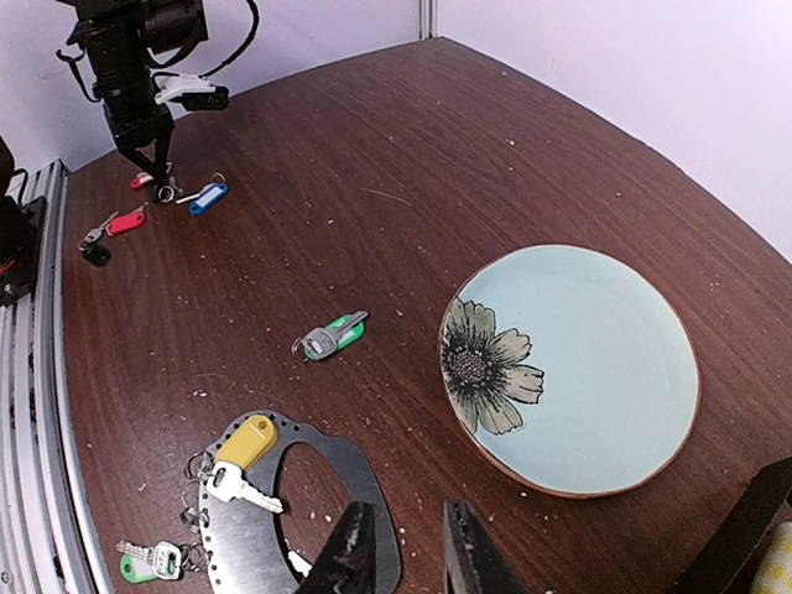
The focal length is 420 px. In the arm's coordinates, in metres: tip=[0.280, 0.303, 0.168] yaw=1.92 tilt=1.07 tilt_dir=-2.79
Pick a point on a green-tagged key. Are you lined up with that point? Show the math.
Green-tagged key: at (149, 563)
Where the gripper would land, going straight down: (410, 553)
Offset right in the picture ~ -0.170 m
Offset up in the picture ~ -0.024 m
Picture right, in the arm's axes = (cos(yaw), sin(yaw)) = (cos(1.92), sin(1.92)) = (-0.342, 0.940)
Picture up, in the arm's axes = (-sin(yaw), cos(yaw)) = (-0.940, -0.342)
Move = offset right * picture right + offset up * picture up = -0.170 * (-0.342, 0.940) + (-0.024) * (-0.940, -0.342) = (0.081, -0.152) m
Target = tip + move = (0.280, 0.303) + (0.081, -0.152) = (0.361, 0.151) m
Distance to move = sqrt(0.081**2 + (-0.152)**2) = 0.172 m
Lined up (within 0.02 m)? 0.172 >= 0.02, so no
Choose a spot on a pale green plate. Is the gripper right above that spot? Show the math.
Pale green plate: at (606, 359)
Where the gripper would land, going straight down: (410, 553)
Offset right in the picture ~ 0.146 m
Offset up in the picture ~ 0.120 m
Picture right, in the arm's axes = (cos(yaw), sin(yaw)) = (cos(1.92), sin(1.92)) = (-0.342, 0.940)
Picture up, in the arm's axes = (-sin(yaw), cos(yaw)) = (-0.940, -0.342)
Move = offset right * picture right + offset up * picture up = 0.146 * (-0.342, 0.940) + 0.120 * (-0.940, -0.342) = (-0.163, 0.096) m
Target = tip + move = (0.280, 0.303) + (-0.163, 0.096) = (0.117, 0.399) m
Distance to move = sqrt((-0.163)**2 + 0.096**2) = 0.189 m
Lined up (within 0.02 m)? 0.189 >= 0.02, so no
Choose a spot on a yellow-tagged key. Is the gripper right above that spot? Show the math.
Yellow-tagged key: at (245, 442)
Where the gripper would land, going straight down: (410, 553)
Offset right in the picture ~ -0.106 m
Offset up in the picture ~ 0.067 m
Picture right, in the arm's axes = (cos(yaw), sin(yaw)) = (cos(1.92), sin(1.92)) = (-0.342, 0.940)
Picture up, in the arm's axes = (-sin(yaw), cos(yaw)) = (-0.940, -0.342)
Move = offset right * picture right + offset up * picture up = -0.106 * (-0.342, 0.940) + 0.067 * (-0.940, -0.342) = (-0.027, -0.123) m
Target = tip + move = (0.280, 0.303) + (-0.027, -0.123) = (0.253, 0.180) m
Distance to move = sqrt((-0.027)**2 + (-0.123)**2) = 0.126 m
Lined up (within 0.02 m)? 0.126 >= 0.02, so no
